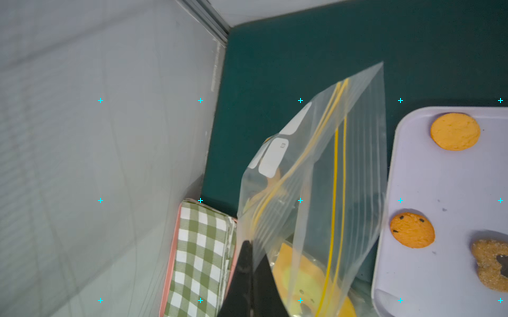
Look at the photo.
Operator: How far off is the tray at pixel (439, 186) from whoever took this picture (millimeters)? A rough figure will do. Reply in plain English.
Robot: It's roughly 220 mm from the lens.
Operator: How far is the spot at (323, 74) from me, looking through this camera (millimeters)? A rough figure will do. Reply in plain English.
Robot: Estimated at 306 mm.
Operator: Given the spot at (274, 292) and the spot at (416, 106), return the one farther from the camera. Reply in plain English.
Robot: The spot at (416, 106) is further away.
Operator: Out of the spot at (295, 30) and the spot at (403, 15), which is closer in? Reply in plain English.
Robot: That would be the spot at (403, 15).
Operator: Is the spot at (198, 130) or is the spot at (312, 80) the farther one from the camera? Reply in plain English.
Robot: The spot at (198, 130) is further away.
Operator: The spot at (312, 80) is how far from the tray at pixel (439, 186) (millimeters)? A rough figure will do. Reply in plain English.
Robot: My estimate is 223 mm.
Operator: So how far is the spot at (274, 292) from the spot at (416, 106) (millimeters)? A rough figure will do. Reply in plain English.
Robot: That's roughly 297 mm.
